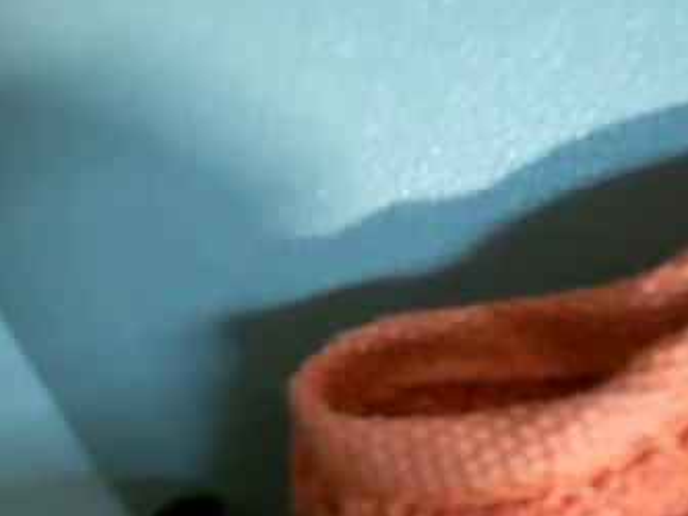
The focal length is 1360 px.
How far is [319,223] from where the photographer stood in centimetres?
12.0

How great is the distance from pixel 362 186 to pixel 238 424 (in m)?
0.03

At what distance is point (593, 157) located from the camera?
117mm

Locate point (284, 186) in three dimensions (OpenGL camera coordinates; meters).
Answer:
(-0.005, 0.006, -0.118)

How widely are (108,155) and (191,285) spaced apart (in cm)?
1.4

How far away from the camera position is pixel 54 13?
0.11 metres

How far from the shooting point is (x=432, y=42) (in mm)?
111

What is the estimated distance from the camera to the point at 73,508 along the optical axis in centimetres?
13.5

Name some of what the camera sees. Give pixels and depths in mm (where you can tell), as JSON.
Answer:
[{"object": "blanket", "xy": [569, 477]}, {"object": "mat", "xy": [321, 23], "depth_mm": 111}]

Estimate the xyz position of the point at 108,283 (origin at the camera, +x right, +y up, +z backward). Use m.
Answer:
(-0.021, -0.002, -0.123)

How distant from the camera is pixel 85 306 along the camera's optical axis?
12.4 cm

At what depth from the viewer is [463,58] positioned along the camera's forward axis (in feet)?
0.37

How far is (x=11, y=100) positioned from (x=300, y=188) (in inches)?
1.01

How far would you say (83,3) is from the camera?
0.11 m
